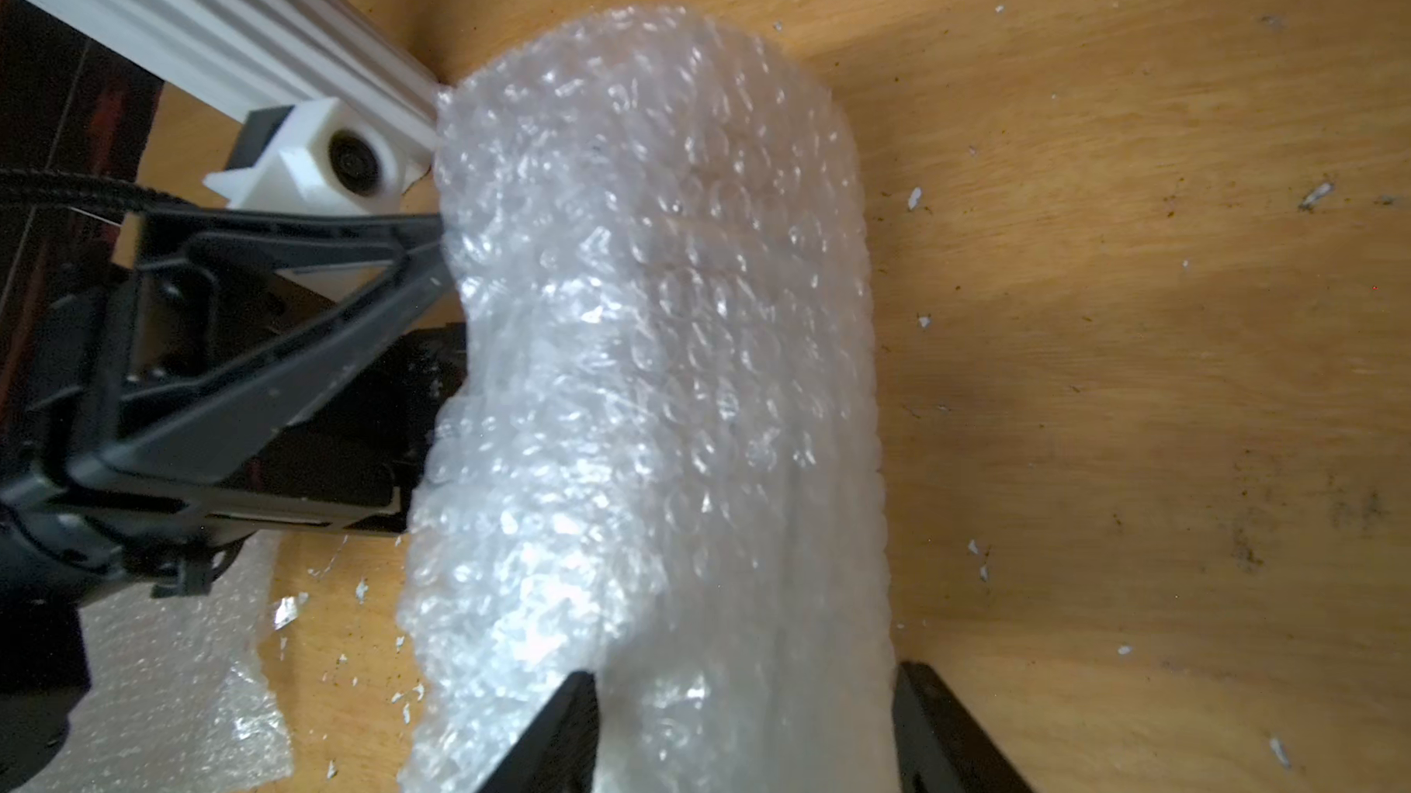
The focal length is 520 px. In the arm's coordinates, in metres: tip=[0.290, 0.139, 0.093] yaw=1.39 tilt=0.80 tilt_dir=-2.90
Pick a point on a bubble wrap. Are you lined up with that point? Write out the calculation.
Bubble wrap: pixel (178, 739)
Where the gripper would land, going straight down: (840, 631)
Offset right in the picture: about -0.393 m
Offset up in the picture: about -0.078 m
Picture right, in the arm's axes = (cos(yaw), sin(yaw)) = (cos(1.39), sin(1.39)) = (0.180, 0.984)
Picture up, in the arm's axes = (-sin(yaw), cos(yaw)) = (-0.984, 0.180)
Move = offset right * picture right + offset up * picture up = -0.393 * (0.180, 0.984) + (-0.078) * (-0.984, 0.180) = (0.006, -0.401) m
Goal = tip + move = (0.290, 0.139) + (0.006, -0.401) = (0.296, -0.262) m
Distance to move = sqrt(0.006^2 + (-0.401)^2) = 0.401 m
Lined up (within 0.02 m)? 0.401 >= 0.02, so no
